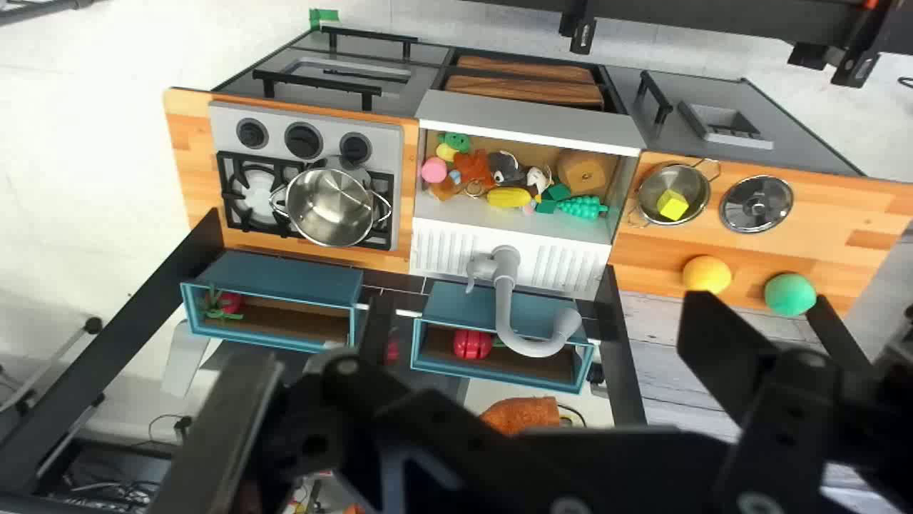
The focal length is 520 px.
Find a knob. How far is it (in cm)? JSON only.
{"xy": [302, 138], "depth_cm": 80.8}
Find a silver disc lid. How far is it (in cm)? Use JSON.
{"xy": [756, 204], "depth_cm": 77.5}
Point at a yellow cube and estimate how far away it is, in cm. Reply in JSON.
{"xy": [670, 204], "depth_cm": 77.8}
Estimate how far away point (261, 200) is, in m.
0.88
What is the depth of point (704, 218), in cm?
80.6
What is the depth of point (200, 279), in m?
0.87
